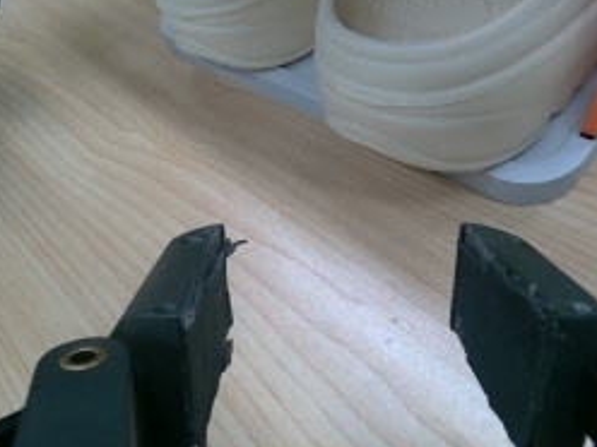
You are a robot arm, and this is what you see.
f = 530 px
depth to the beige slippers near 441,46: 0.15 metres
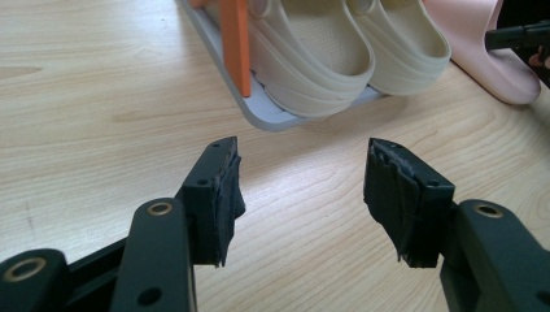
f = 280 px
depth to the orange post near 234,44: 0.22 metres
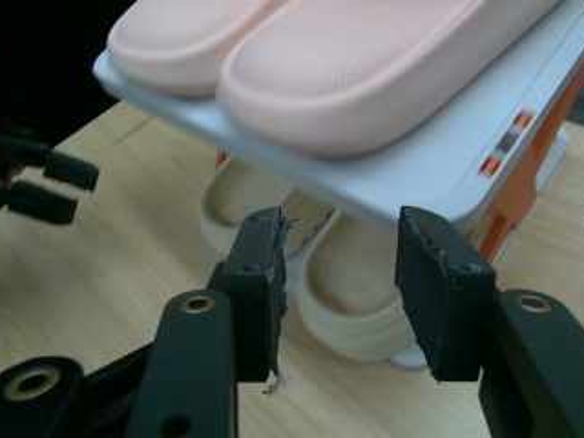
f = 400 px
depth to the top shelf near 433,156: 0.15 metres
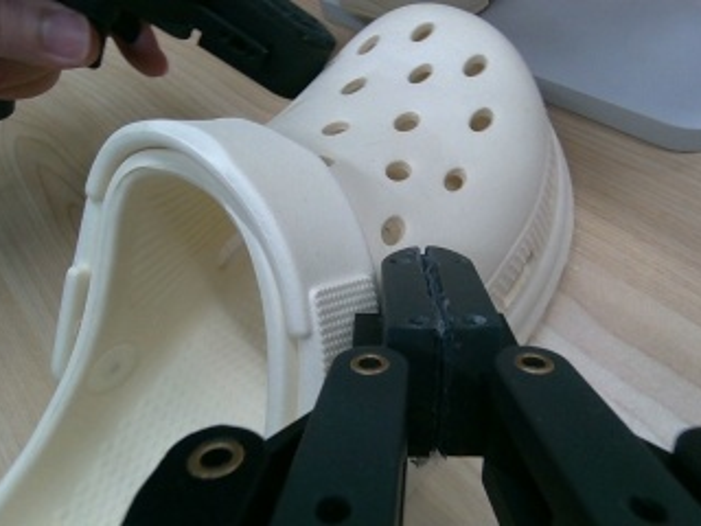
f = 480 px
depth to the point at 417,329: 0.08 metres
